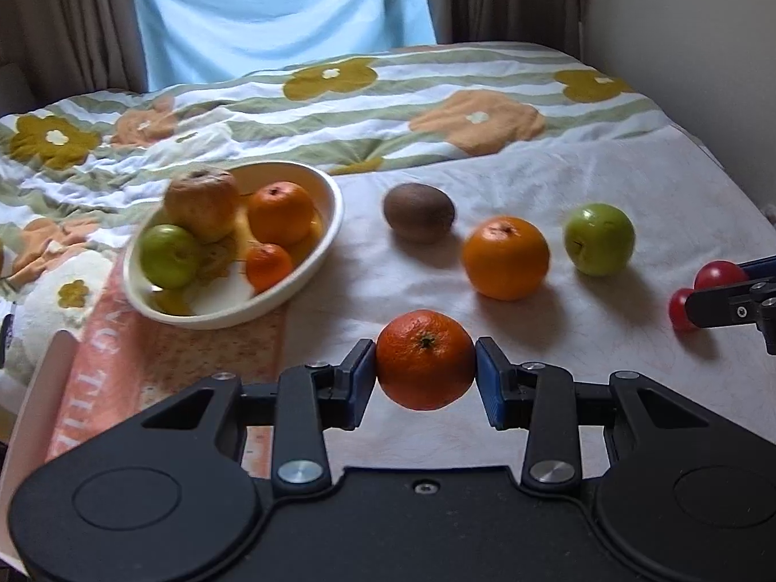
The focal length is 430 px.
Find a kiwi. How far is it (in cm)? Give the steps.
Pixel: (418, 212)
Endpoints: (383, 213), (456, 213)
Apparent span = 456 − 383 = 73 px
Physical span ≈ 5.8 cm
Distance = focal length × physical span / apparent span = 430 × 5.8 / 73 = 34.2 cm
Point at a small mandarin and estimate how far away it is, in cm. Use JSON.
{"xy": [425, 358], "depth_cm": 13.7}
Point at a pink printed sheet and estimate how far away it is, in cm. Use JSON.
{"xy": [149, 370], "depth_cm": 25.9}
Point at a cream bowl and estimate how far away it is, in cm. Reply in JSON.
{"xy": [328, 236], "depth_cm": 30.1}
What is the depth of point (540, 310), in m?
0.287
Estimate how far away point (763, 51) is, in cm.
63.4
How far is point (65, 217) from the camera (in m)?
0.744
